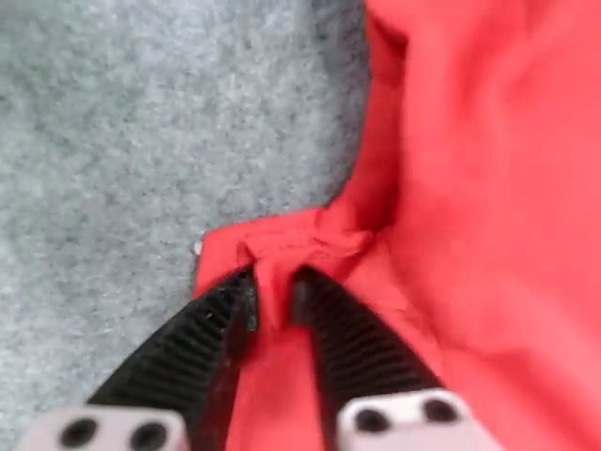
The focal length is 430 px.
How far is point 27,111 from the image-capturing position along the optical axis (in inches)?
4.11

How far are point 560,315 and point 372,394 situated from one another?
76 mm

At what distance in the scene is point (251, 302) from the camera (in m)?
0.12

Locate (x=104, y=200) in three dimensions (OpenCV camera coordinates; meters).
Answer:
(-0.052, -0.005, 0.116)

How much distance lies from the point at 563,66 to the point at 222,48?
8.2 centimetres

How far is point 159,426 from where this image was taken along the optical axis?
2.89 inches

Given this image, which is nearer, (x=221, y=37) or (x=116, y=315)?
(x=221, y=37)

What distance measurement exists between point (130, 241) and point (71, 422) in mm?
57

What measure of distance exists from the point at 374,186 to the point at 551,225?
50 millimetres

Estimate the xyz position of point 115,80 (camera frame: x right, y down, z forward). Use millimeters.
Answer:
(-43, -34, 104)

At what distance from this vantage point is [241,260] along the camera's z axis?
4.79 inches

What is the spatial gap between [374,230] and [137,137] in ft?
0.22

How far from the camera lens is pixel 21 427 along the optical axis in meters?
0.14

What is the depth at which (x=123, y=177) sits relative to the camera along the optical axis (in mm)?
114

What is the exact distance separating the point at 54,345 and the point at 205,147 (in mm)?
80

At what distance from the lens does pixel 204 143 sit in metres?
0.11

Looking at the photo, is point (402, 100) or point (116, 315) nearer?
point (402, 100)

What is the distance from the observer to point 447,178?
0.354ft

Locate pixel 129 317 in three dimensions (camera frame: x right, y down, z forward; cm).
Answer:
(-5.1, 3.0, 13.2)

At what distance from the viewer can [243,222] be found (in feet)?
0.40
